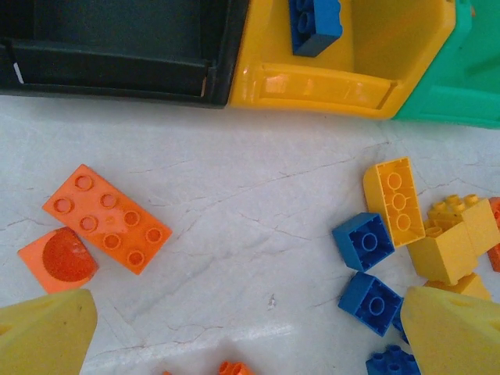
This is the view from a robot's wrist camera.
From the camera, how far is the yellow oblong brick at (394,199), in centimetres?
about 23.4 centimetres
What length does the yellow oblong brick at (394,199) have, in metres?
about 0.063 metres
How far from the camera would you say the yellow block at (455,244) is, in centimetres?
about 23.0 centimetres
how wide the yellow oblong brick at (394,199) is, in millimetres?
about 37 millimetres
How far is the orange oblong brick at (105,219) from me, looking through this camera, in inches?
about 6.7 inches
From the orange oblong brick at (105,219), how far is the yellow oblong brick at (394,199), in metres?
about 0.203 metres
